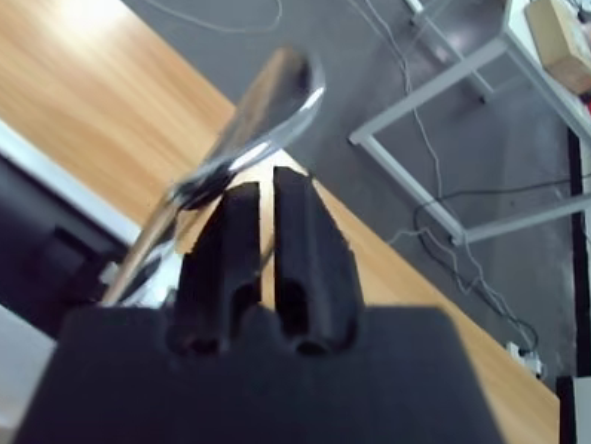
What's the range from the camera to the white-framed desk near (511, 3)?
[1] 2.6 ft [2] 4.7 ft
2
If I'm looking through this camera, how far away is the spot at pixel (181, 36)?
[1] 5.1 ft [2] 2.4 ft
1
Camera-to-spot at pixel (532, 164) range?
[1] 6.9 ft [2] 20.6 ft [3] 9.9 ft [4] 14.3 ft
3
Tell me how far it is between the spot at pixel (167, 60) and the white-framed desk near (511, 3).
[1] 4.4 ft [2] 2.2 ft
1
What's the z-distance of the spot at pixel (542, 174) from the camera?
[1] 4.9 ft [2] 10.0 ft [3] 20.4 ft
2
